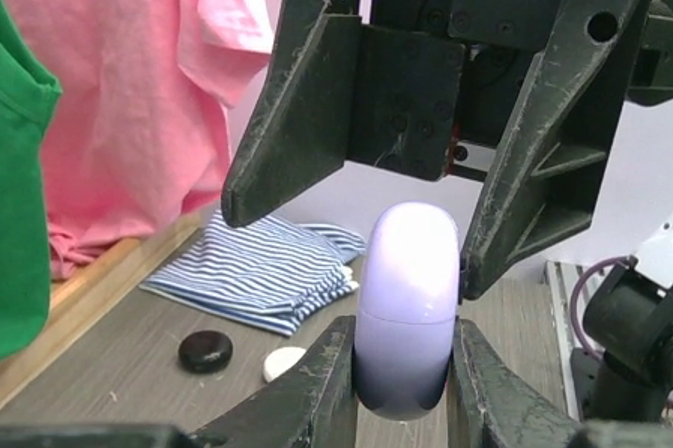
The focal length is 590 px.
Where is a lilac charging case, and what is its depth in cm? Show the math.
Pixel: (410, 274)
Endpoints: (392, 419), (421, 203)
Size in the image = √((421 - 392)² + (419 - 203)²) = 218 px
Actual size ≈ 4.6 cm
Distance = focal length × actual size / size in the image = 590 × 4.6 / 218 = 12.4 cm
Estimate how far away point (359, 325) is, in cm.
11.8
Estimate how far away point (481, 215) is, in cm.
14.1
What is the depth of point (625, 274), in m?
0.47
